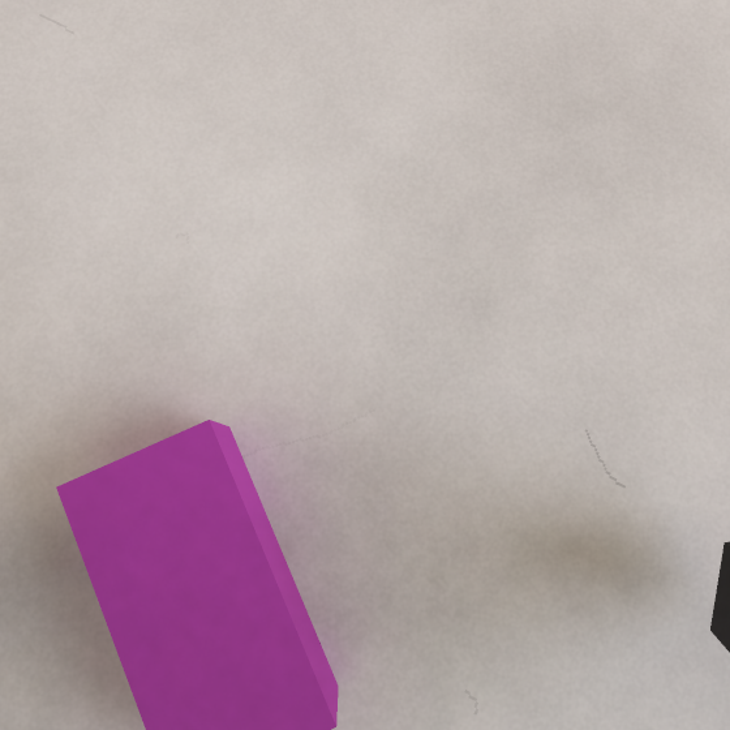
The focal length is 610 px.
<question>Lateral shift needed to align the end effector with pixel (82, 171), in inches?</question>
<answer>1.8 inches to the left</answer>
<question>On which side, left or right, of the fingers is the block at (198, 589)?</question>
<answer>left</answer>
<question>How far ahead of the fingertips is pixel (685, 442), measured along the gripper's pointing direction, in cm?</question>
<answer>approx. 1.8 centimeters</answer>
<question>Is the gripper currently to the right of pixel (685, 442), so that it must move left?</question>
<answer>no</answer>
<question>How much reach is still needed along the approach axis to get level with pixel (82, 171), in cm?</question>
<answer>approx. 3.6 centimeters</answer>
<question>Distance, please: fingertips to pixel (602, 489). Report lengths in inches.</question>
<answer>approx. 1.7 inches</answer>
